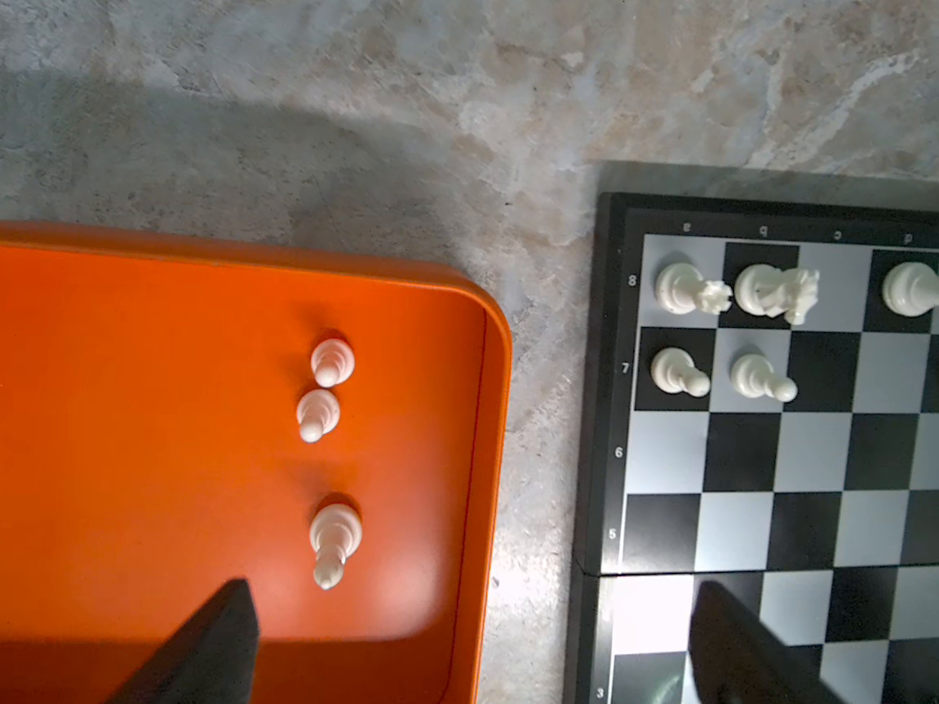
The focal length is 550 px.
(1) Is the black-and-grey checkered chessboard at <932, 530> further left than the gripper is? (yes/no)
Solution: no
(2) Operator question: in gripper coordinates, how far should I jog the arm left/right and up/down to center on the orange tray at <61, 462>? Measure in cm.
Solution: 14.9 cm left, then 5.6 cm down
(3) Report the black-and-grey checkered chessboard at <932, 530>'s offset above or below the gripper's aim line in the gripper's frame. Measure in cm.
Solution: 10.7 cm down
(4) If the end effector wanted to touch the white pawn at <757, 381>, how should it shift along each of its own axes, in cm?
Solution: 11.0 cm right, then 3.4 cm down, then 10.9 cm forward
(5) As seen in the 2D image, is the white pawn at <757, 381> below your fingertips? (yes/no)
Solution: no
